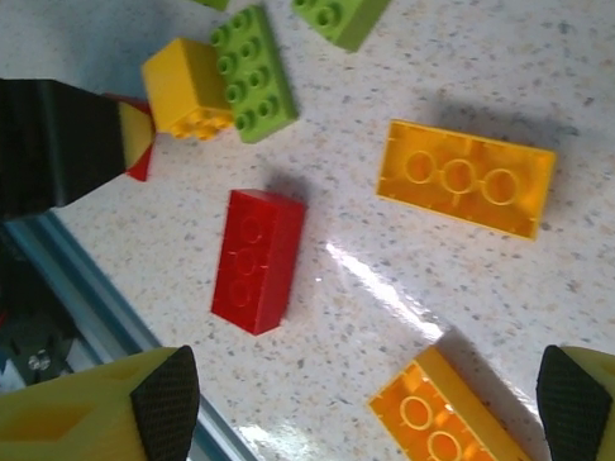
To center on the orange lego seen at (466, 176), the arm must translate right.
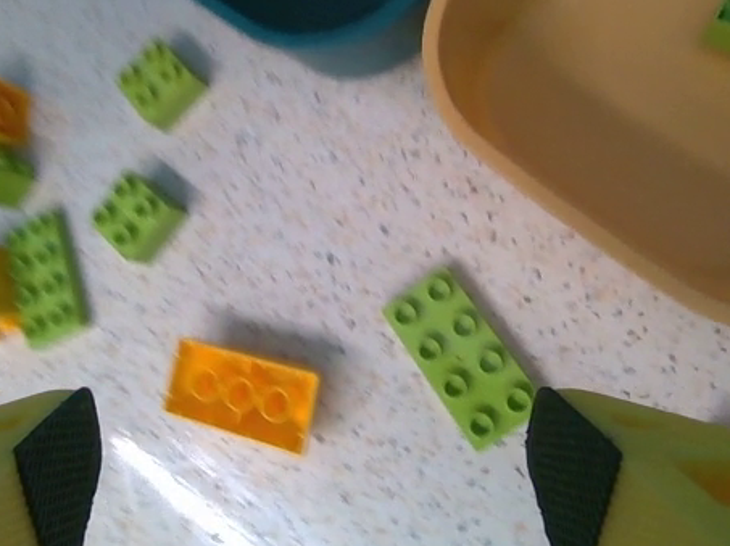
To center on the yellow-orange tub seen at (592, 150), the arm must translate right.
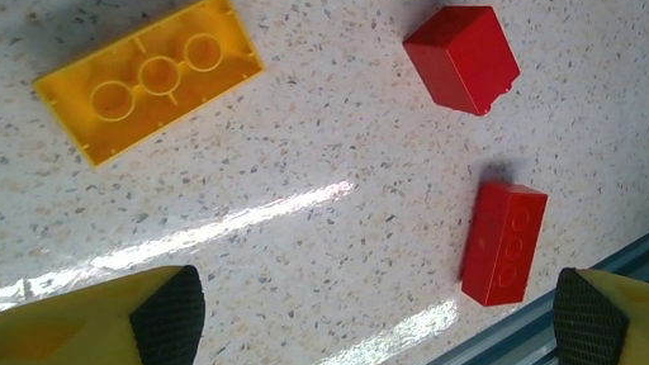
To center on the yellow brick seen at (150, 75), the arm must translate left.
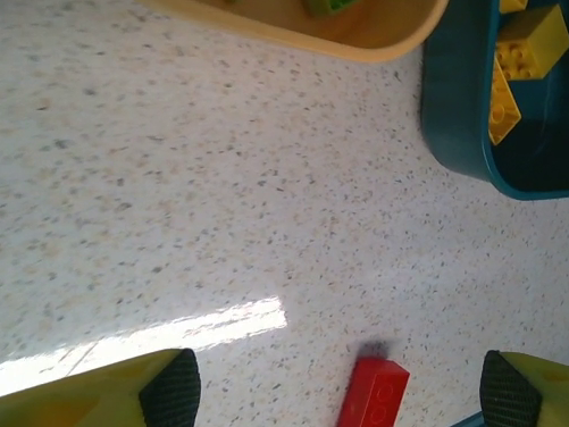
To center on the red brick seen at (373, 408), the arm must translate right.
